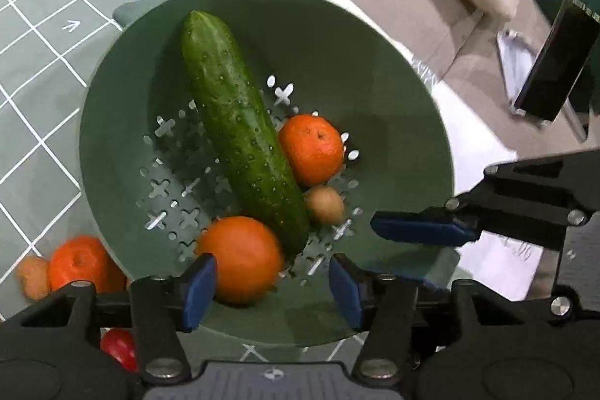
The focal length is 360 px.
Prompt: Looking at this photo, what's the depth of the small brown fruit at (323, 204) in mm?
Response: About 223 mm

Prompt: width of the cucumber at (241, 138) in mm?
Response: About 35 mm

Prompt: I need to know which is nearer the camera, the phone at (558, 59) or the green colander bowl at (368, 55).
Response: The green colander bowl

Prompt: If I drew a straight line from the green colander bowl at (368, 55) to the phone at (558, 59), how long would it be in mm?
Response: About 280 mm

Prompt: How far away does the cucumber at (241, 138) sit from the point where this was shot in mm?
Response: About 192 mm

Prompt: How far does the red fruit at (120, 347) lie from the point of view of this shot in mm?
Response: About 163 mm

